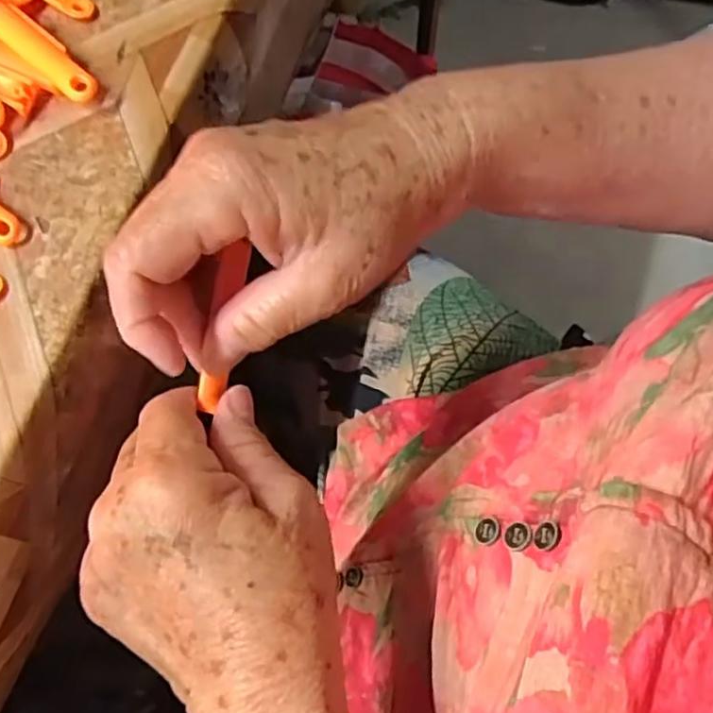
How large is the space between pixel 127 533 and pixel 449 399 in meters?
0.266

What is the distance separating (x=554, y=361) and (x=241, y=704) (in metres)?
0.299

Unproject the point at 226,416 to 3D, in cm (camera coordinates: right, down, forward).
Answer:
(-4.9, 2.3, 25.1)

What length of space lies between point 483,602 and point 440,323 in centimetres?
25.3

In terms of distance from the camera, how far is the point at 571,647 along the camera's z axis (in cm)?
18.0

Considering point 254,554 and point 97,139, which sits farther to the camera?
point 97,139

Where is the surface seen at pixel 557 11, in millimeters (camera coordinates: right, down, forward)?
(396, -677, 1468)

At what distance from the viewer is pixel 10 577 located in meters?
0.287

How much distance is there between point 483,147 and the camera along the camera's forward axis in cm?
25.0

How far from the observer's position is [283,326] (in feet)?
0.807

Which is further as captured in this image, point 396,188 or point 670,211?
point 670,211

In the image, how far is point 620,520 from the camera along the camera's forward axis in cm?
18.6

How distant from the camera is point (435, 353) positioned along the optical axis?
0.466m

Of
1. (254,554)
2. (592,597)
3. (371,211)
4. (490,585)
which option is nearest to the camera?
(592,597)

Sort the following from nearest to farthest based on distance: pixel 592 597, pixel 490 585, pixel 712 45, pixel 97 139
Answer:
pixel 592 597
pixel 490 585
pixel 712 45
pixel 97 139

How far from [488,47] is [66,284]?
138.9cm

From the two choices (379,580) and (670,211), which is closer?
(670,211)

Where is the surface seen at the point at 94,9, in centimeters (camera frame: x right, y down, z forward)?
(-13.2, -17.2, 35.7)

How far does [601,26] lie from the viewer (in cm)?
146.6

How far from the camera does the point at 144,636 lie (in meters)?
0.215

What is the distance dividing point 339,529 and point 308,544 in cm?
20.4

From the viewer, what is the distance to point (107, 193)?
0.316m

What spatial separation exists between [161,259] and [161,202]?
0.71 inches
